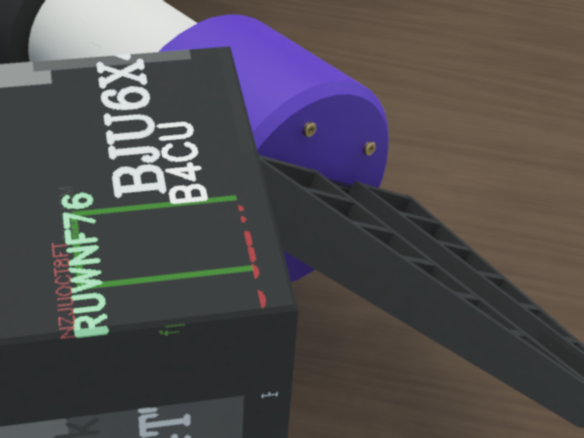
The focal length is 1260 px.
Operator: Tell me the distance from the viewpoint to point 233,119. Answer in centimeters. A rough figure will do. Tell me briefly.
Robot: That's 25 centimeters.
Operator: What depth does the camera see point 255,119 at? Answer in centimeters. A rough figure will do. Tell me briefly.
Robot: 39 centimeters, roughly.
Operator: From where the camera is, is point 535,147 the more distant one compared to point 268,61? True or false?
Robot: True.
